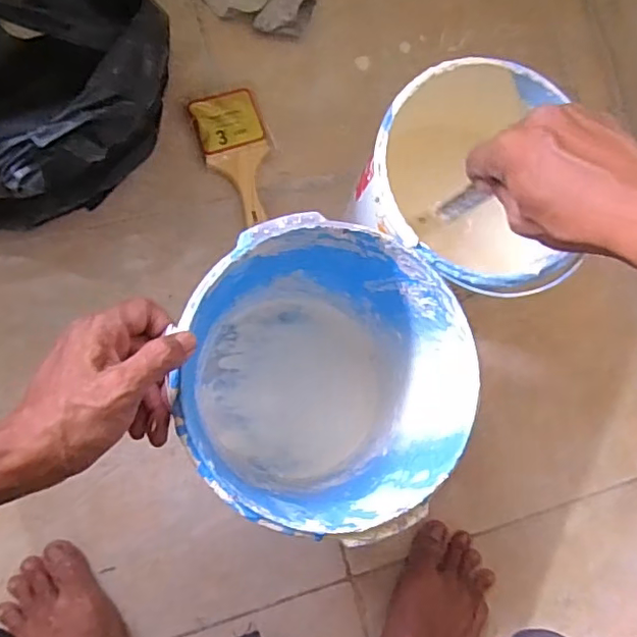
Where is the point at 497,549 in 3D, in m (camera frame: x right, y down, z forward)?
(0.181, 0.233, 0.585)

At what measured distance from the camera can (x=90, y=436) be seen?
1.060 ft

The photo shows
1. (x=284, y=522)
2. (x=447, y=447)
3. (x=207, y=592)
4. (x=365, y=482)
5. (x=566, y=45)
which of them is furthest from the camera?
(x=566, y=45)

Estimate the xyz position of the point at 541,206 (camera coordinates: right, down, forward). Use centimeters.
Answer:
(12.8, -6.4, 33.3)

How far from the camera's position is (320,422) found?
58.3cm

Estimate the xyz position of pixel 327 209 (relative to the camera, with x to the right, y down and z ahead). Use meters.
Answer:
(0.009, -0.112, 0.597)

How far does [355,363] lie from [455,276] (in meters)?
0.193

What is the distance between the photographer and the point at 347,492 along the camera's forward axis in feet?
1.544

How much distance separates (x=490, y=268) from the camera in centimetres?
55.7

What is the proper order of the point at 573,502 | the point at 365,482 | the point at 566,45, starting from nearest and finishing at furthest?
the point at 365,482 → the point at 573,502 → the point at 566,45

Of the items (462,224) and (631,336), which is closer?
(462,224)

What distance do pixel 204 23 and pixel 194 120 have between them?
4.70 inches

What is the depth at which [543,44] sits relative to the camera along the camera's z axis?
67.3 centimetres

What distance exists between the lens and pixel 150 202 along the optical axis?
0.587m

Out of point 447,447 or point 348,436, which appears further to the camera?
point 348,436

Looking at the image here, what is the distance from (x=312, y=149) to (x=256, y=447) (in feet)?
1.029

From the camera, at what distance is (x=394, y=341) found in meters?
0.531

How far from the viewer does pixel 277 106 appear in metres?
0.616

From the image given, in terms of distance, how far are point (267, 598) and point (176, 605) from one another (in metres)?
0.084

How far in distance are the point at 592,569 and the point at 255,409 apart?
0.384 meters

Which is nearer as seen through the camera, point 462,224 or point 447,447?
point 447,447

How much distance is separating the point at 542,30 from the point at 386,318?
0.418m

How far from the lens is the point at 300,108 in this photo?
0.620 meters
